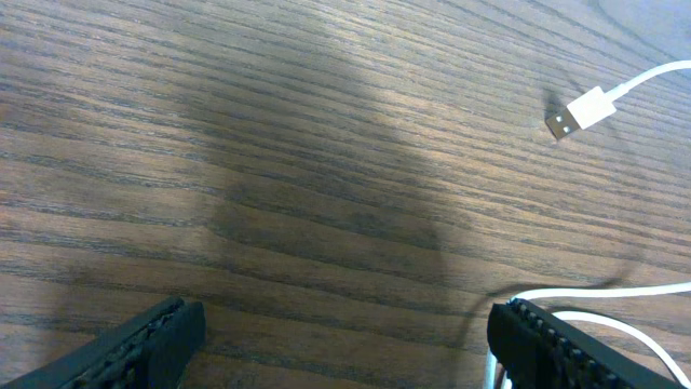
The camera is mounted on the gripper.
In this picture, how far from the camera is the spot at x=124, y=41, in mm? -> 122 mm
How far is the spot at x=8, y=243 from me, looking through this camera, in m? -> 0.094 m
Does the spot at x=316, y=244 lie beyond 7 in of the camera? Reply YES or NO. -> NO
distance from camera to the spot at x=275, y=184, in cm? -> 12.3 cm
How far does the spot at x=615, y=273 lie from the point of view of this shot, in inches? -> 6.3 in
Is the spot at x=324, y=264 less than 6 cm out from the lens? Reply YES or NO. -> NO
